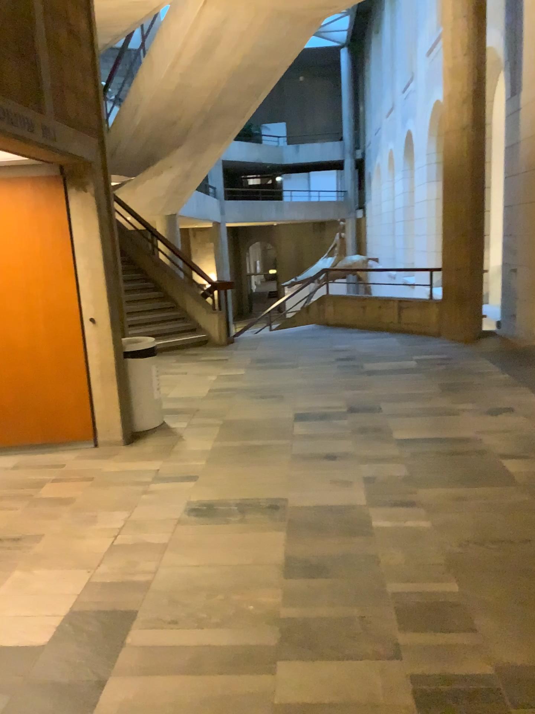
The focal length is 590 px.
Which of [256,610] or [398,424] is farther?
[398,424]

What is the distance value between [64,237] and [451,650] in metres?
3.58

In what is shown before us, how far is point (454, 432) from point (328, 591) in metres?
2.21

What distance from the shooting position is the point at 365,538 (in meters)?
2.94

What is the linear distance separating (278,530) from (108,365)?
2.04 metres

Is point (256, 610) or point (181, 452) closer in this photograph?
point (256, 610)

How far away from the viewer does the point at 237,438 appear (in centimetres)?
452

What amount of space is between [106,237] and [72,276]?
1.25 feet

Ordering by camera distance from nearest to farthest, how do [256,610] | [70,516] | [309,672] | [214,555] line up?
1. [309,672]
2. [256,610]
3. [214,555]
4. [70,516]

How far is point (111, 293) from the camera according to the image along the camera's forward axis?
4441 mm

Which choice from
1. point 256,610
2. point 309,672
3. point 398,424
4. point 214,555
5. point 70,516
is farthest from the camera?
point 398,424

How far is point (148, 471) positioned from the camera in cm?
398

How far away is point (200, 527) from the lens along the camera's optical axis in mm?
3152

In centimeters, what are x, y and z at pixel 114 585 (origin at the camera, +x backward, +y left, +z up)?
(-266, 68, -106)

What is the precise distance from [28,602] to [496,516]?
2.31 metres

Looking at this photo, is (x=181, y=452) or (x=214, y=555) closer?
(x=214, y=555)

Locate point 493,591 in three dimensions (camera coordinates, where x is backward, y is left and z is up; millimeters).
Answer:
(-2449, -940, -1002)

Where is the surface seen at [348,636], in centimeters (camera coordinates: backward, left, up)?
(-224, -31, -109)

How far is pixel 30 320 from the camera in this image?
4355 millimetres

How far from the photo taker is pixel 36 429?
14.8 feet

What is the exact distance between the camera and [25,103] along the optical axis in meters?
3.67

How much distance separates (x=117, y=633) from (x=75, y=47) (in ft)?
13.7

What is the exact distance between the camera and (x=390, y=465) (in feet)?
12.6
